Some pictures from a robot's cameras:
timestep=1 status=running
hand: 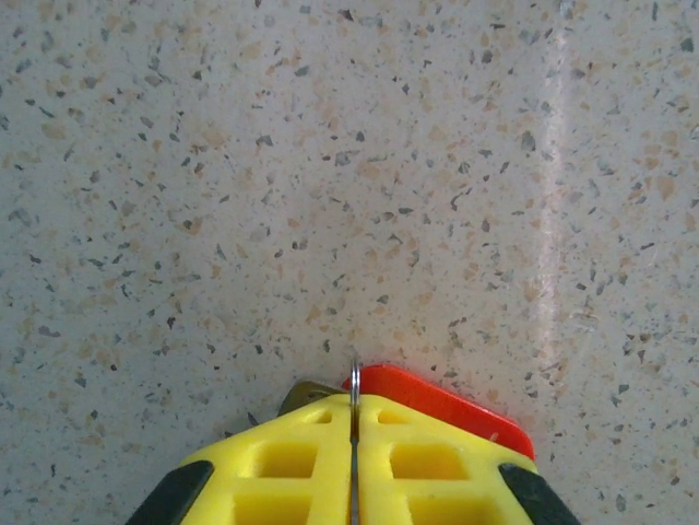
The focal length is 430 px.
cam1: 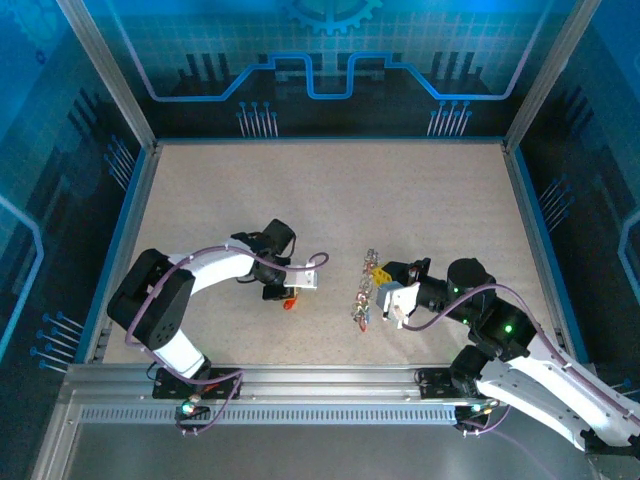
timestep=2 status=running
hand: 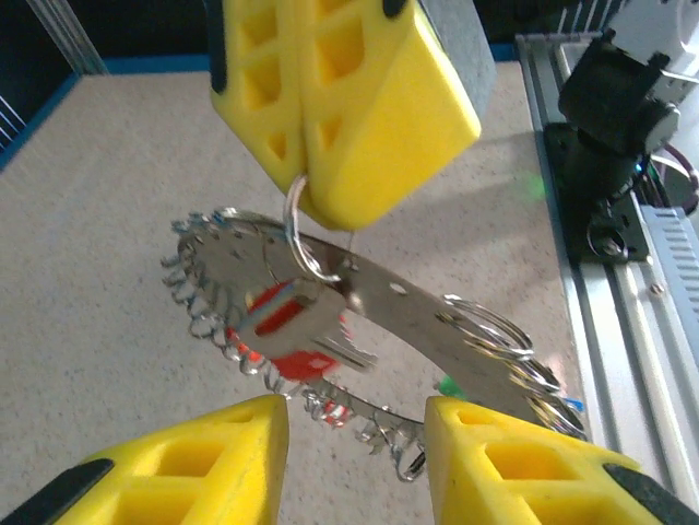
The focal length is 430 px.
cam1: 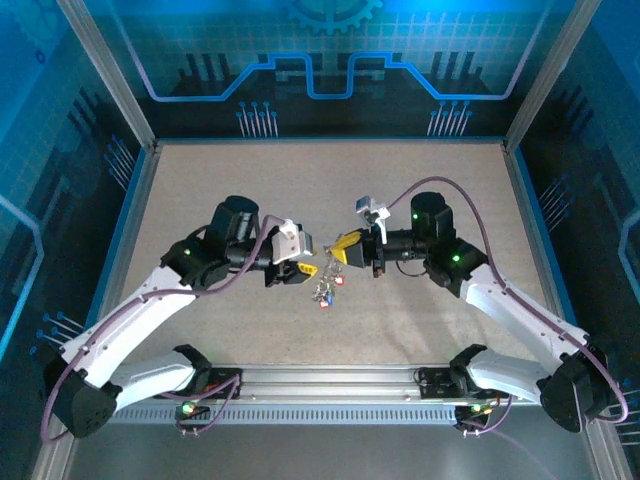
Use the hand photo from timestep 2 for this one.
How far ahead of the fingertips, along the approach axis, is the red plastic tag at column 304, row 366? 24 millimetres.
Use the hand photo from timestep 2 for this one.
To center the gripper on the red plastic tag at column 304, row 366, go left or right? Left.
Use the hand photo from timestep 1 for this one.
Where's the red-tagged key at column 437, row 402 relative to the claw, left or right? Right.
